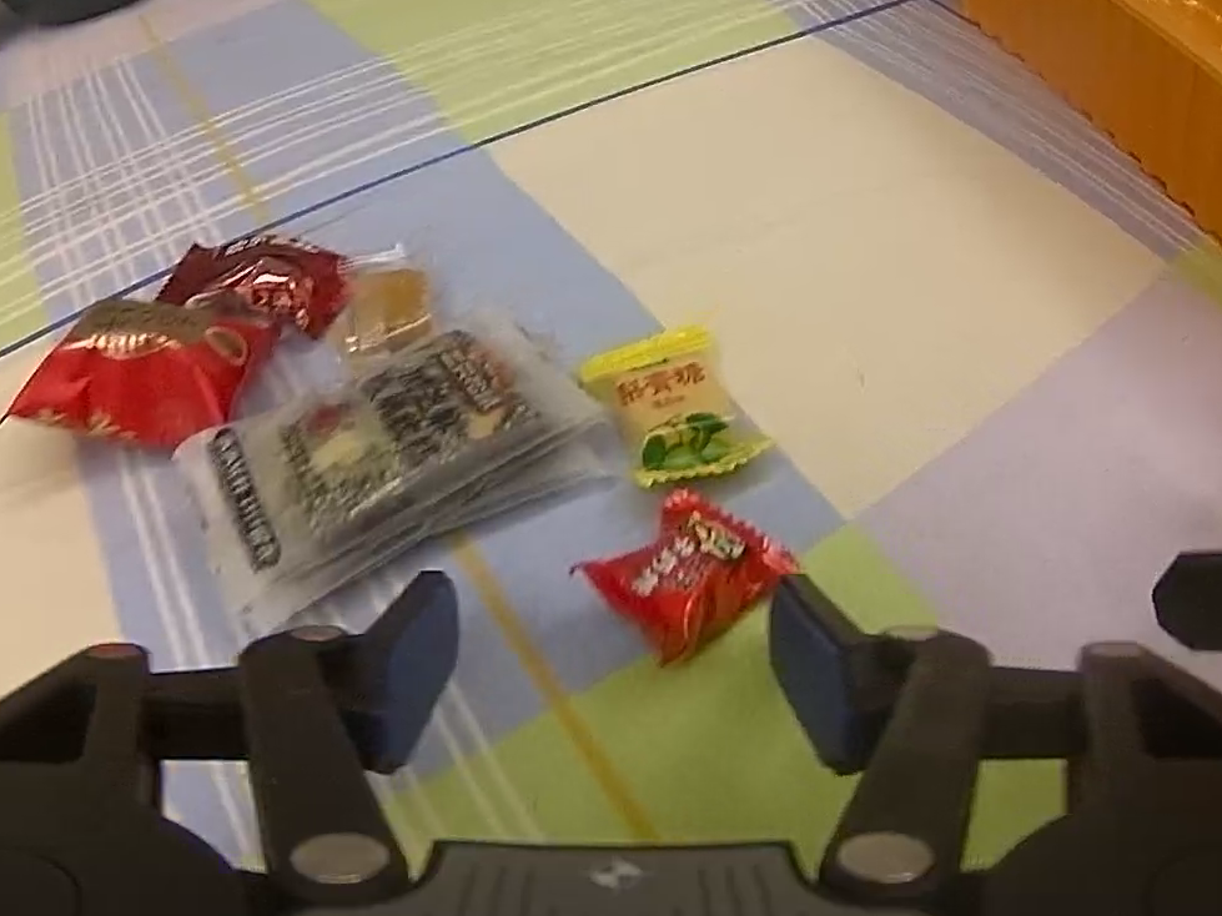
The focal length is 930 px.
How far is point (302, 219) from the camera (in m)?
0.269
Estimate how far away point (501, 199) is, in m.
0.272
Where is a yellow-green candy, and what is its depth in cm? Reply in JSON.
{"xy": [670, 416], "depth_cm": 19.9}
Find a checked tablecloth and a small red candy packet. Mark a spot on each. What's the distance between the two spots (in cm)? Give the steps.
Checked tablecloth: pixel (889, 276), depth ≈ 24.5 cm
Small red candy packet: pixel (685, 572), depth ≈ 16.2 cm
Difference across the image ≈ 8.7 cm
Depth difference = 24.5 − 16.2 = 8.3 cm
Distance = √(difference across the image² + depth difference²) = √(8.7² + 8.3²) = 12.0 cm
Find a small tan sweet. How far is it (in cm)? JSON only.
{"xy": [390, 307], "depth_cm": 22.7}
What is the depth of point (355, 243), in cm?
25.9
